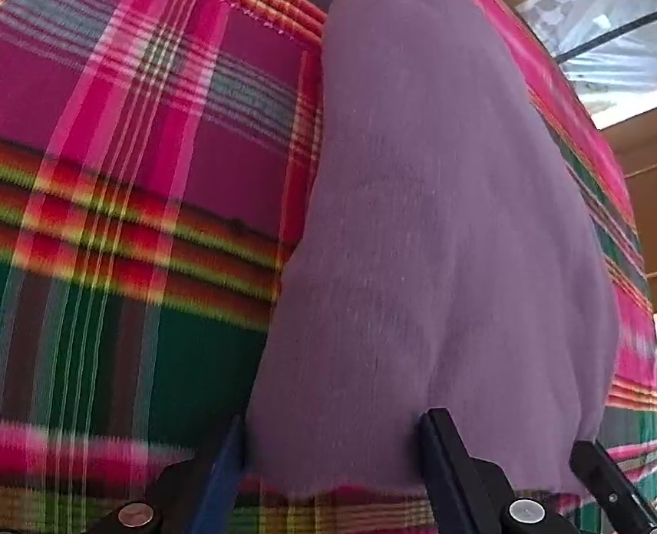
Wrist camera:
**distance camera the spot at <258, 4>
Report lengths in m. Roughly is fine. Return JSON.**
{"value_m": 0.20}

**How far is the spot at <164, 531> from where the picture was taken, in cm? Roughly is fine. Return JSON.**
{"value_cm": 7}

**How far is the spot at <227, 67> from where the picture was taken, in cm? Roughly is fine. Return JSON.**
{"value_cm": 18}

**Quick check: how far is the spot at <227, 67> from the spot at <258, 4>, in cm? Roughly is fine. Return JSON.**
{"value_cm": 5}

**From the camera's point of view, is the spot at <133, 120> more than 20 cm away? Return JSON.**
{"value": false}

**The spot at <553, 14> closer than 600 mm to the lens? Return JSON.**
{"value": false}

